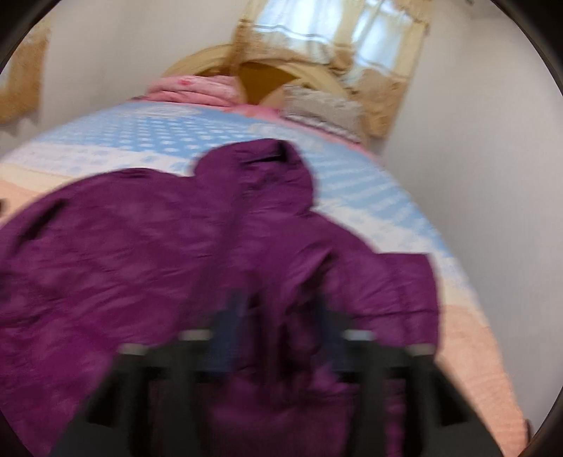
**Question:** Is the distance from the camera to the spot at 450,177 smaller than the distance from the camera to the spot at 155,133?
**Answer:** No

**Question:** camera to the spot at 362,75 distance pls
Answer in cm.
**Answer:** 113.5

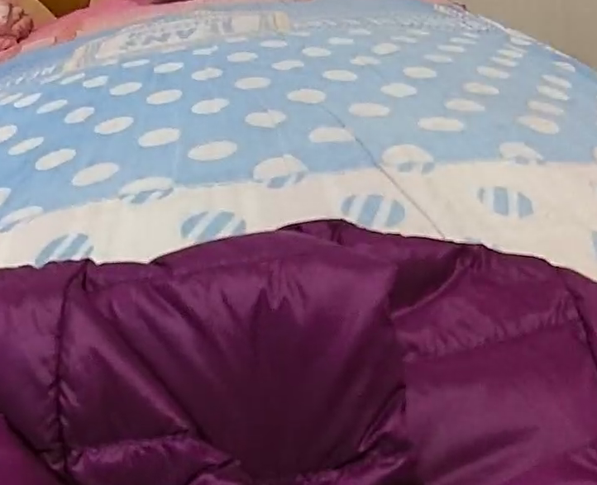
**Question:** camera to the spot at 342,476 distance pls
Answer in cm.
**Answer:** 10.5

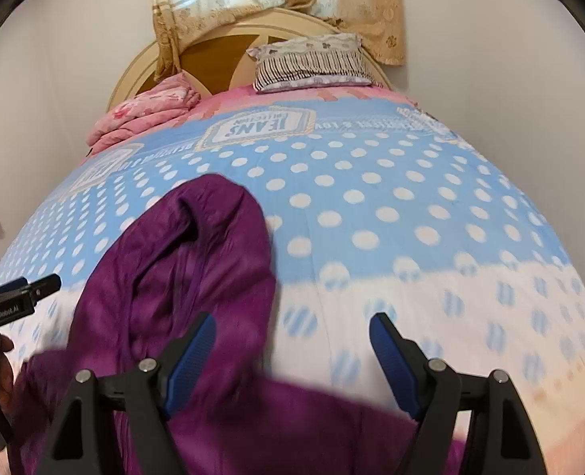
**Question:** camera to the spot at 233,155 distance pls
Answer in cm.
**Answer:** 44.1

